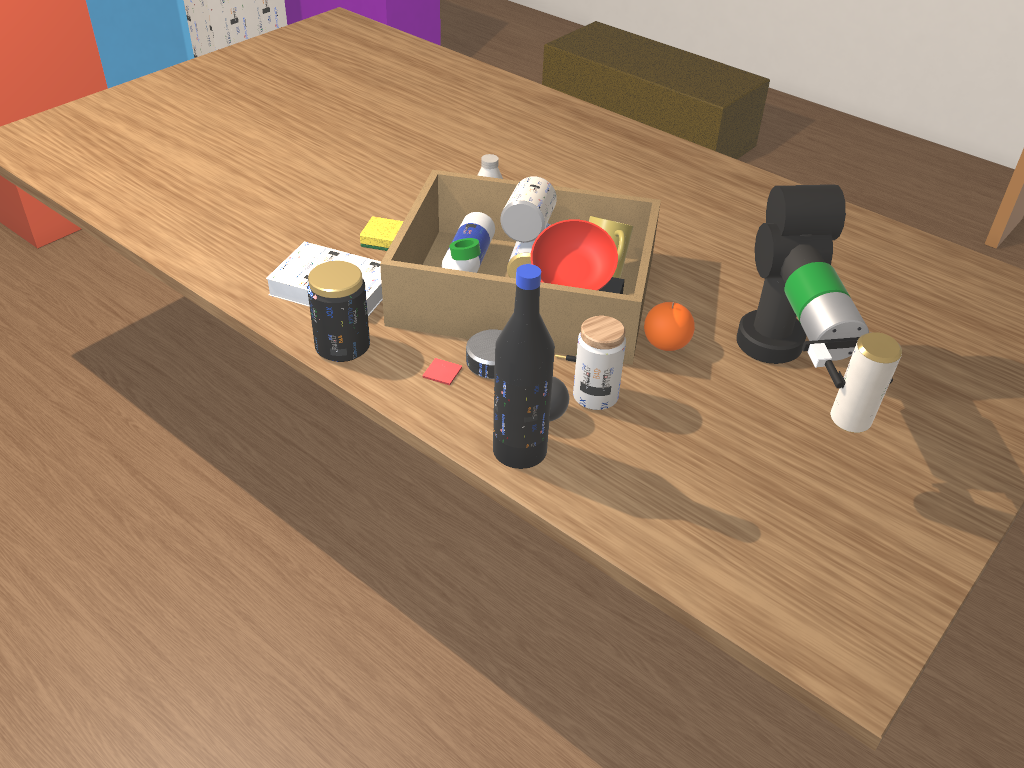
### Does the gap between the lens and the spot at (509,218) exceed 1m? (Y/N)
Y.

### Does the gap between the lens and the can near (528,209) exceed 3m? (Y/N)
N.

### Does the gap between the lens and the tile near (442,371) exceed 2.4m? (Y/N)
N.

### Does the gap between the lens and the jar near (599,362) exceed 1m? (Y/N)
Y.

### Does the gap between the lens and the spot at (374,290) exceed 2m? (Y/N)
N.

